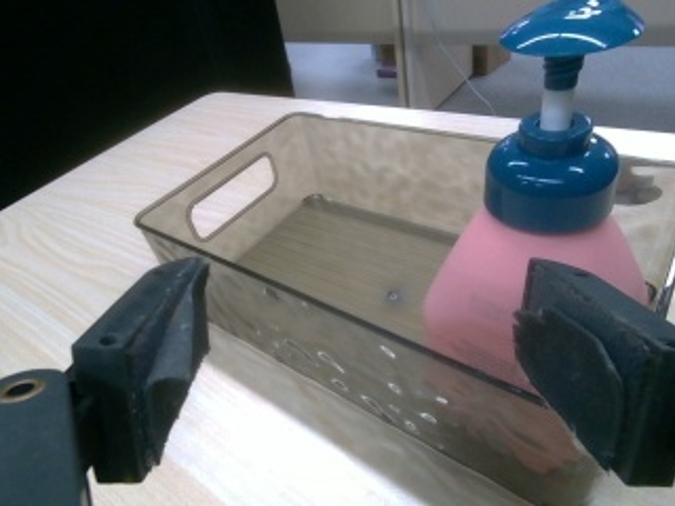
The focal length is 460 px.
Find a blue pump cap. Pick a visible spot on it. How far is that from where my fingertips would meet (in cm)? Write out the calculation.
Where the fingertips would meet: at (356, 279), depth ~ 11.2 cm
Blue pump cap: at (551, 173), depth ~ 13.0 cm
Ahead = object depth - fingertip depth = 13.0 - 11.2 = 1.8 cm
Right of the fingertips ~ 5.7 cm
Down from the fingertips ~ -2.9 cm
Total distance = sqrt(ahead**2 + right**2 + down**2) = sqrt(1.8**2 + 5.7**2 + (-2.9)**2) = 6.6 cm
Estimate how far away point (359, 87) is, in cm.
232.8
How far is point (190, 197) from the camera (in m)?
0.302
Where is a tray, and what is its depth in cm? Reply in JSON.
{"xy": [325, 216], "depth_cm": 37.1}
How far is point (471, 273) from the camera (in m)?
0.156
